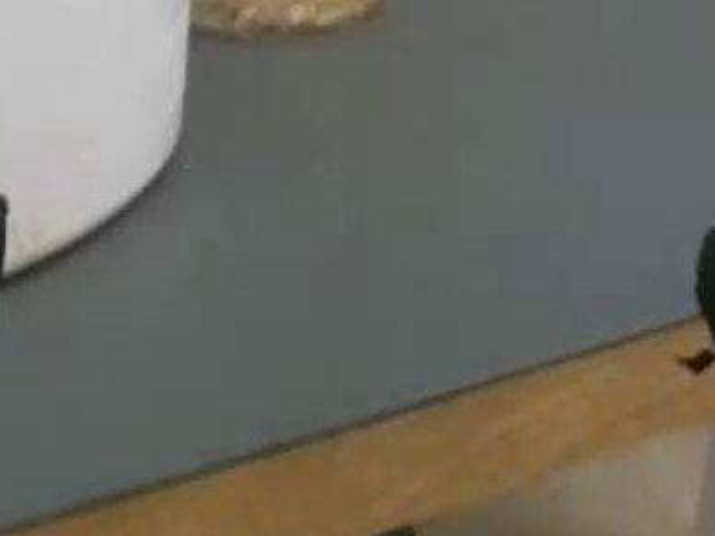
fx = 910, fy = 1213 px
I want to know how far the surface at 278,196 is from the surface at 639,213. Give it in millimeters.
About 102 millimetres.
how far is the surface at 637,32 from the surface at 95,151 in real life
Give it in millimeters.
About 245 millimetres.
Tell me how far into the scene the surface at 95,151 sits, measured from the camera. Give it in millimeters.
About 230 millimetres.
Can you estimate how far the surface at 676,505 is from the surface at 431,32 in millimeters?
About 1196 millimetres.
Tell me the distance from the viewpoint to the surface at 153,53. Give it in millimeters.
About 238 millimetres.
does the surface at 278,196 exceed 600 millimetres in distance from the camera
No.
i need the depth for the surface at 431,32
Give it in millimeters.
About 391 millimetres.
